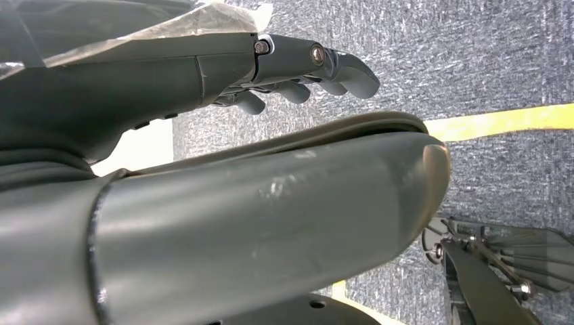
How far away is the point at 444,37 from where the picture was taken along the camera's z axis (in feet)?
1.83

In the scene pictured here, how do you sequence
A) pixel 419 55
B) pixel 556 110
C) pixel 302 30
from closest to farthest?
pixel 556 110 → pixel 419 55 → pixel 302 30

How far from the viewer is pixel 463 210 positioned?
1.812ft

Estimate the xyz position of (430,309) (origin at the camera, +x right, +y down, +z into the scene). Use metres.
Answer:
(0.305, 0.318, 0.615)

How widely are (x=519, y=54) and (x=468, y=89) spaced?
87 millimetres

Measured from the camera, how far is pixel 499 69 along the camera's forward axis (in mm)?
497

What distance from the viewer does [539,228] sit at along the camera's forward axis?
469 mm

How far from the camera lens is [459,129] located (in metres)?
0.55

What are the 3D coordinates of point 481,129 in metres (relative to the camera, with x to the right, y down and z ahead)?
(0.351, -0.055, 0.523)

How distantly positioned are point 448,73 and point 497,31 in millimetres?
96

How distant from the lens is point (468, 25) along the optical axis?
1.728ft

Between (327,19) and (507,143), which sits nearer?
(507,143)

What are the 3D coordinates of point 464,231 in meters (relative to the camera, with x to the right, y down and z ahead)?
(0.329, 0.134, 0.540)

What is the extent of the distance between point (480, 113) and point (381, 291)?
0.45 metres

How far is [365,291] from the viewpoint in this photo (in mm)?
724

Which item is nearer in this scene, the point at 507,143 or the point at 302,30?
the point at 507,143

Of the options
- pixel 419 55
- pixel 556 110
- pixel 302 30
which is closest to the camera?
pixel 556 110

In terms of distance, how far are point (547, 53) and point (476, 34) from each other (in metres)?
0.11

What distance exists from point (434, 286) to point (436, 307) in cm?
4.3

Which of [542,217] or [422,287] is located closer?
[542,217]

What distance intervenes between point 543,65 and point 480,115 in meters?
0.11

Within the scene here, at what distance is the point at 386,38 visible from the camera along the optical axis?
0.64 metres

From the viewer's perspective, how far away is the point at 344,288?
77.2 cm
